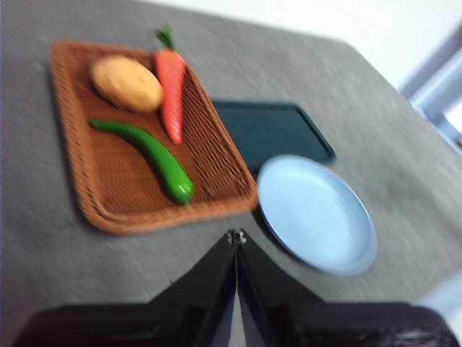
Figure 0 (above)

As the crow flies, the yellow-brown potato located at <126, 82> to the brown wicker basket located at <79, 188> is 7.0 in.
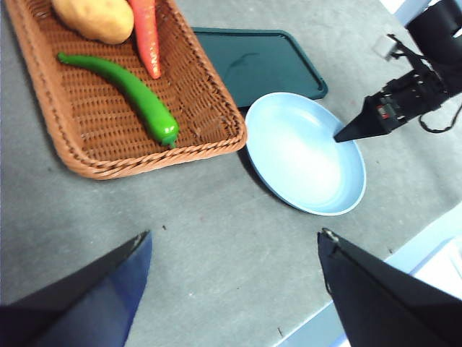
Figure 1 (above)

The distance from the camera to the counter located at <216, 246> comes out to 13.9 in.
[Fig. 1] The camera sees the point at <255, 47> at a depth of 22.4 in.
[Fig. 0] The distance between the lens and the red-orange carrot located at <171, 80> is 18.2 in.
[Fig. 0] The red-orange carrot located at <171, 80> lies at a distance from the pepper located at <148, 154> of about 4.8 in.
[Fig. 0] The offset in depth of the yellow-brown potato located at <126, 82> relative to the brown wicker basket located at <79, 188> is 4.8 in.
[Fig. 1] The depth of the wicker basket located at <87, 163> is 10.7 in.
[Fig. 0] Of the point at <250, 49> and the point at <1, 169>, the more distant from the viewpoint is the point at <250, 49>.
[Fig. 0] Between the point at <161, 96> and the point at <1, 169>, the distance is 8.1 in.
